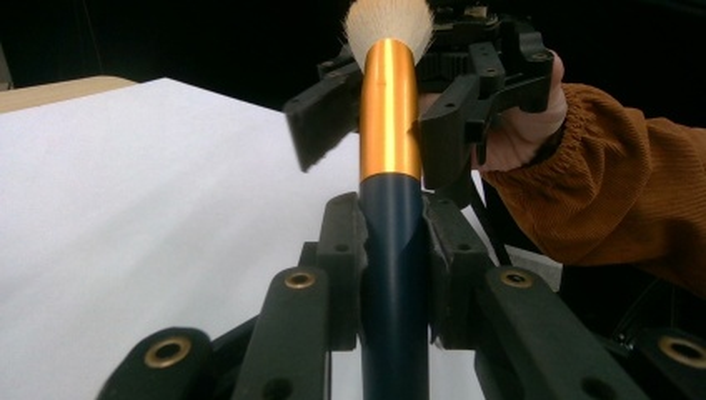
### Before I do anything, I need to know how wide the gold ferrule is.
1.4 centimetres

### Estimate the distance from the camera to the brush.
A: 5.0 centimetres
B: 9.9 centimetres
C: 13.9 centimetres
D: 7.0 centimetres
B

